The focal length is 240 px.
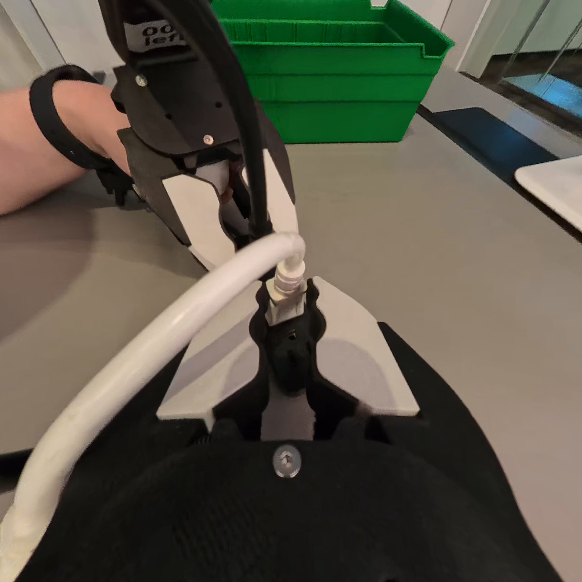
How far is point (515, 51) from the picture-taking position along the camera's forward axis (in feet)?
7.483

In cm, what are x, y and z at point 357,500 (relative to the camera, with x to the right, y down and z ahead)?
(1.2, 3.8, 4.5)

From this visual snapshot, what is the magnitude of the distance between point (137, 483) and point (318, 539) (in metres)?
0.035

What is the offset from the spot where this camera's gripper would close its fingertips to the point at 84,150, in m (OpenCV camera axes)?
(-0.165, -0.107, 0.051)

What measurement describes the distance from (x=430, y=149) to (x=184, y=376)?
40.9 centimetres

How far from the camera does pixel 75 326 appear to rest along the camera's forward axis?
0.188m

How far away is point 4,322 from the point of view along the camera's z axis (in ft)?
0.614

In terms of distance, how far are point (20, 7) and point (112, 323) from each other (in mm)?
2677

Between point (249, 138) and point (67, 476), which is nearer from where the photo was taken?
point (67, 476)

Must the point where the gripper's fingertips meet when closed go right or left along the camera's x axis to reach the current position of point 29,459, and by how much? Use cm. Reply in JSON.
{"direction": "left", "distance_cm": 5.3}

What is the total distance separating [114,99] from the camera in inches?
5.28

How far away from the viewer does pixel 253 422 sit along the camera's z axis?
0.155m

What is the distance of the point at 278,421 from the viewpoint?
0.516 feet

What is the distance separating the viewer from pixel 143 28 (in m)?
0.111

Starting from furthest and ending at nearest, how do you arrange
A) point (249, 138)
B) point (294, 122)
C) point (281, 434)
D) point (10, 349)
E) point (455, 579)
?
1. point (294, 122)
2. point (10, 349)
3. point (281, 434)
4. point (249, 138)
5. point (455, 579)

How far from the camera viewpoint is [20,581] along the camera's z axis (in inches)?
1.56

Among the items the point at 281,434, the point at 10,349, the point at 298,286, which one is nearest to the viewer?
the point at 298,286

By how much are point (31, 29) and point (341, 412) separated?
9.264 feet

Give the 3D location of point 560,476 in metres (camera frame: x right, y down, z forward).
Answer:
(0.161, 0.110, 0.145)

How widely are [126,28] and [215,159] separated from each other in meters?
0.066

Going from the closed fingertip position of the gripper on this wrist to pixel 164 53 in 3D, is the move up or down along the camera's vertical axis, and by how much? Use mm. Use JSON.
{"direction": "up", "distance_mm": 126}

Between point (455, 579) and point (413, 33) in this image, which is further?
point (413, 33)

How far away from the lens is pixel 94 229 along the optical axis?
24.1cm

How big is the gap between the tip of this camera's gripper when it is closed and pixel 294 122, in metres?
0.261

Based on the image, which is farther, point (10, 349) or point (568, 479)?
point (10, 349)

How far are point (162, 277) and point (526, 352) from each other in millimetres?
299

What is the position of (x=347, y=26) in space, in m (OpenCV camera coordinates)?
(0.087, -0.404, 0.373)
